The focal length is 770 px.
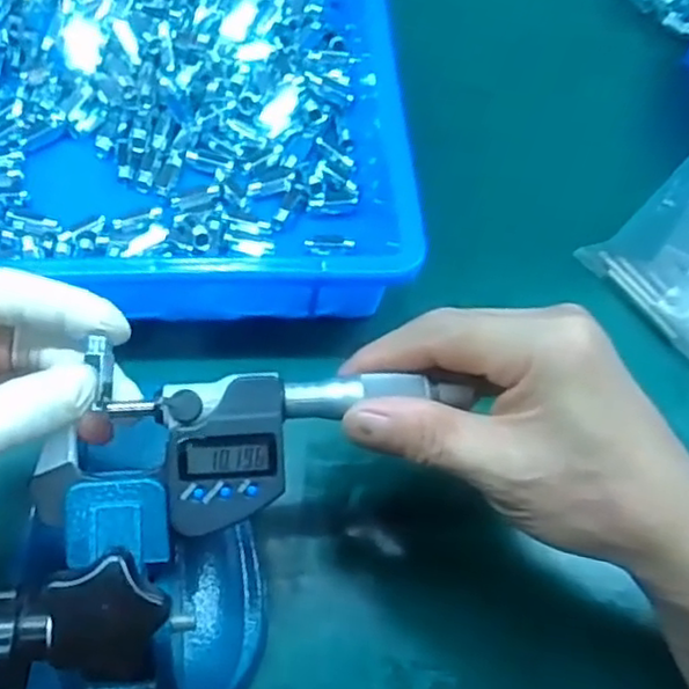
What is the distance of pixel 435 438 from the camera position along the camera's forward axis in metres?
0.280

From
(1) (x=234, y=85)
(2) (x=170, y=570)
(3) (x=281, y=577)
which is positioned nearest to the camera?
(2) (x=170, y=570)

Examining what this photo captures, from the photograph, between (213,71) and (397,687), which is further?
(213,71)

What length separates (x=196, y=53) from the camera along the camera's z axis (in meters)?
0.453

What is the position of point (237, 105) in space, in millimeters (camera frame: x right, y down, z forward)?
(-61, -136, 442)

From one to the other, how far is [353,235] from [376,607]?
19.4cm

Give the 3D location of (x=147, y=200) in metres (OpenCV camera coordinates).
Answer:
(-0.108, -0.078, 0.419)

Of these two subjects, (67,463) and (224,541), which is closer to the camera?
(67,463)

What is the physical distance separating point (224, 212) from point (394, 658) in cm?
24.2

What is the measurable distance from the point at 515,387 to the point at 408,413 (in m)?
0.039

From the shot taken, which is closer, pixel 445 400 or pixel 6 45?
pixel 445 400

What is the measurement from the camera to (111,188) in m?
0.419

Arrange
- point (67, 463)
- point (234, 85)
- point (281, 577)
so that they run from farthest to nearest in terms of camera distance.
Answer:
point (234, 85)
point (281, 577)
point (67, 463)

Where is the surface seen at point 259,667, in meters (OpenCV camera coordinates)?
(-0.037, 0.140, 0.327)

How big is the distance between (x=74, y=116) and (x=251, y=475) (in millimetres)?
267

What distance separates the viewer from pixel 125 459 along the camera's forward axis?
294 millimetres

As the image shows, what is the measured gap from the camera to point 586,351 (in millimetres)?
267

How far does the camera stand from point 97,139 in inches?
17.06

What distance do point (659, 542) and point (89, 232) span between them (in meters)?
0.304

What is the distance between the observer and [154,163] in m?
0.431

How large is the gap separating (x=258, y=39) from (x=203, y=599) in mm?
314

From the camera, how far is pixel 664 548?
267 millimetres

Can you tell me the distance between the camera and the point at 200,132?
441 millimetres
